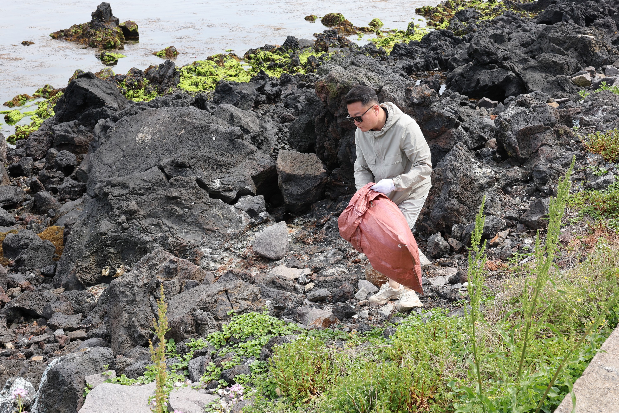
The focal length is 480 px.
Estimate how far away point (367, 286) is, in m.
5.023
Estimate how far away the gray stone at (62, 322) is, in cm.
531.2
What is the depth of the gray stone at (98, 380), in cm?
373.0
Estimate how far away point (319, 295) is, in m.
5.070
